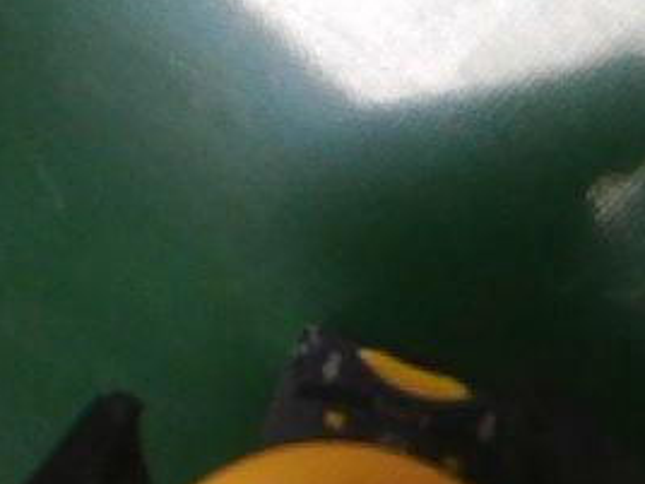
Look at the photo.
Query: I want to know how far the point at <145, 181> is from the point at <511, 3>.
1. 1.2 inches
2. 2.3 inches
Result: 2
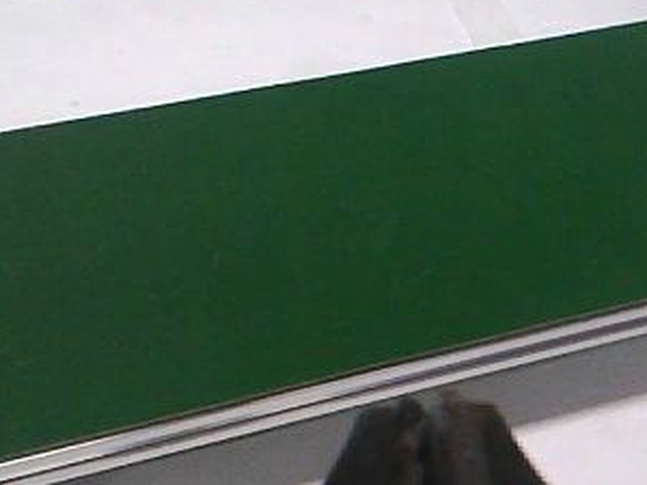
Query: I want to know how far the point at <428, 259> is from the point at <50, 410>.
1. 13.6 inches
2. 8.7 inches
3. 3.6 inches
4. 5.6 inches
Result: 4
